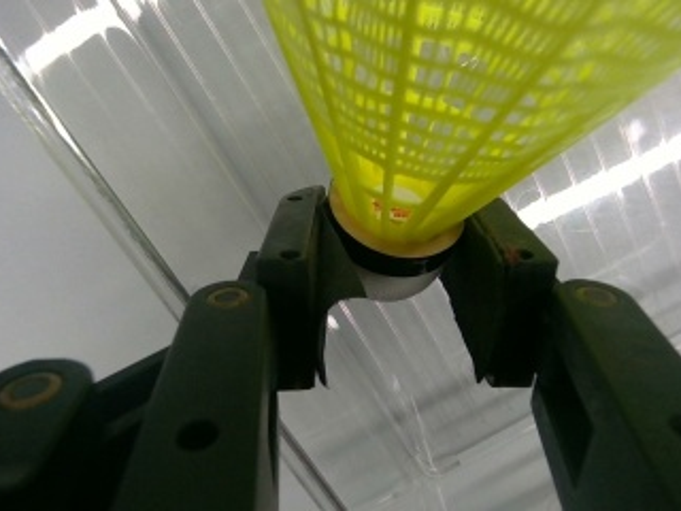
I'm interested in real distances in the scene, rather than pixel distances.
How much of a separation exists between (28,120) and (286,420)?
0.12 metres

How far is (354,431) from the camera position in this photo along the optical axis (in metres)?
0.16

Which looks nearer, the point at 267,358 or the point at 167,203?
the point at 267,358

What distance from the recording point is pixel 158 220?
0.14m

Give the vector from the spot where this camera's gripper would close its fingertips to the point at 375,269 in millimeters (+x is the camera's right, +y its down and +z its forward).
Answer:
(-3, 7, -10)

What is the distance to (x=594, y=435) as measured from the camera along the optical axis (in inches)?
2.33

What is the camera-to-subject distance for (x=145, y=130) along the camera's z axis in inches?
5.28

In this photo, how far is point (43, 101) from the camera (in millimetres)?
131

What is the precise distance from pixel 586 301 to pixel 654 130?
9.9cm

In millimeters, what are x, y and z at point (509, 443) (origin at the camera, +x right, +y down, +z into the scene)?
(63, 70, 169)

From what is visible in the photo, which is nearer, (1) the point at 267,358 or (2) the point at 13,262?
(1) the point at 267,358

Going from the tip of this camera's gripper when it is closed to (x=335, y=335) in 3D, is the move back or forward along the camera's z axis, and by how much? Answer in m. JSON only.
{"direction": "forward", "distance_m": 0.046}

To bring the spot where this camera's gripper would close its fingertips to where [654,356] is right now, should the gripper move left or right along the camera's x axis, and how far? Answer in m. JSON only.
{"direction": "right", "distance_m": 0.033}

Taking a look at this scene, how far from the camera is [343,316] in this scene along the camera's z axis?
0.498 feet

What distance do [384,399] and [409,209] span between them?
3.79 inches

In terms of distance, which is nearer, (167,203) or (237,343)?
(237,343)

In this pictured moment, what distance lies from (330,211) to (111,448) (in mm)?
58

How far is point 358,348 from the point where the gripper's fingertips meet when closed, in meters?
0.06

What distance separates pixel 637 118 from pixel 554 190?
33 mm

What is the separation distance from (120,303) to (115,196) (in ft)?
0.11

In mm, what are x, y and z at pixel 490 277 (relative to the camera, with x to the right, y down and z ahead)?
(28, 4, 85)

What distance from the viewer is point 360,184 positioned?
0.278 ft

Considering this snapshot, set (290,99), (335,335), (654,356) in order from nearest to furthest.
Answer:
(654,356) < (290,99) < (335,335)

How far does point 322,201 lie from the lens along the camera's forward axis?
0.11 m

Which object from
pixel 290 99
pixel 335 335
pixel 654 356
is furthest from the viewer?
pixel 335 335

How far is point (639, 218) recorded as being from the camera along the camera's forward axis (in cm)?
14.7

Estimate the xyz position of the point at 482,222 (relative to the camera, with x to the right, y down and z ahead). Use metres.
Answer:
(0.029, -0.007, 0.095)
